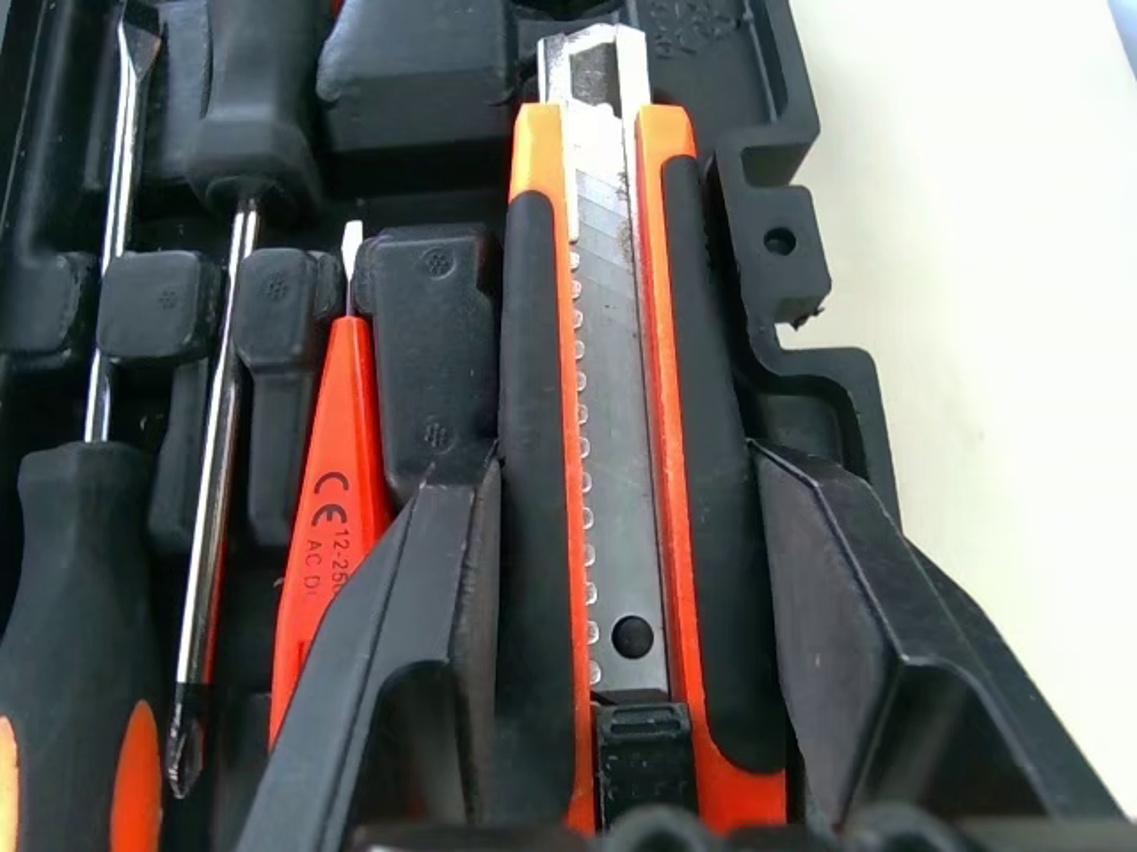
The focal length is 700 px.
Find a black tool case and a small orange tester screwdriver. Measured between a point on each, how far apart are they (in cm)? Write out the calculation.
Black tool case: pixel (926, 723), depth ~ 5.9 cm
Small orange tester screwdriver: pixel (345, 506), depth ~ 10.0 cm
Offset in the image plane ~ 6.4 cm
Depth offset = 10.0 - 5.9 = 4.1 cm
Total distance = sqrt(offset in the image plane**2 + depth offset**2) = sqrt(6.4**2 + 4.1**2) = 7.6 cm
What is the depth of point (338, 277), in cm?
11.4
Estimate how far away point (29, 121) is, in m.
0.122
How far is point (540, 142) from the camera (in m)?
0.101
